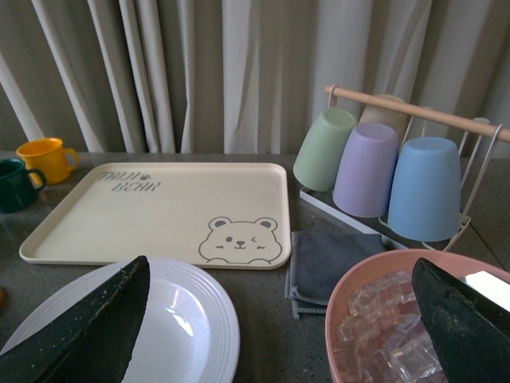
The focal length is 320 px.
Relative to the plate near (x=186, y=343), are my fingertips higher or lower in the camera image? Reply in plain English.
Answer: The fingertips are higher in the camera image.
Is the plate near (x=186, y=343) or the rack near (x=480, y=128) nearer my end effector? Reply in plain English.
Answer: The nearer one: the plate.
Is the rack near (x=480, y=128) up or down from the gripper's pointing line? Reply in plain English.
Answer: Move the gripper down.
